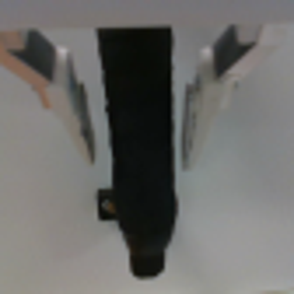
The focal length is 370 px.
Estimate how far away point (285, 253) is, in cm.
29.6
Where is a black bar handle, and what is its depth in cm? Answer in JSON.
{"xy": [138, 148], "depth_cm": 16.1}
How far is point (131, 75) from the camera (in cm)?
15.0
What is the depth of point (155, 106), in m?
0.16
